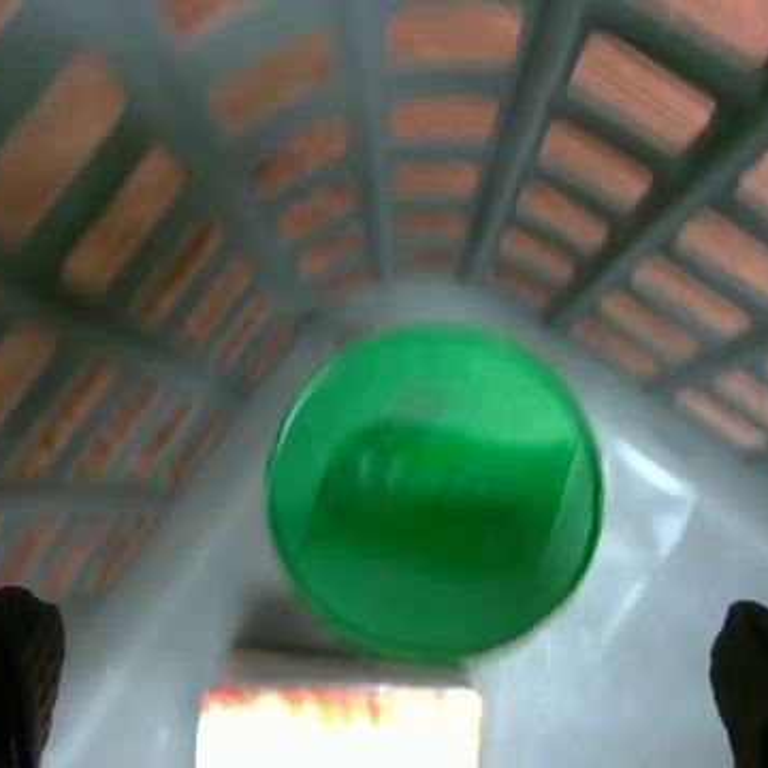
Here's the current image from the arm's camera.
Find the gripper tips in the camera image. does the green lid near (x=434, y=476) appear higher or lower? The green lid near (x=434, y=476) is higher in the camera image.
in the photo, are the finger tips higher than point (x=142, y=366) No.
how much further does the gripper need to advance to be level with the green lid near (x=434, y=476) To be level with the green lid near (x=434, y=476), the gripper must still advance 0.047 metres.
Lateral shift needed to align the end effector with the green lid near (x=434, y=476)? With respect to the gripper tips, the lateral displacement of the green lid near (x=434, y=476) is 0.011 metres to the right.
